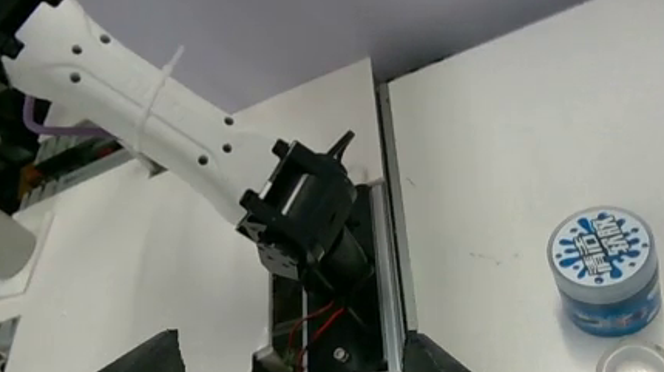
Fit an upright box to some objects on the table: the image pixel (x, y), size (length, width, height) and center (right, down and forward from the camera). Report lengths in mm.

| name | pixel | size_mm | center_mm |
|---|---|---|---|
| blue slime jar | [603, 261] | [63, 60, 70] | [185, 62, 408] |

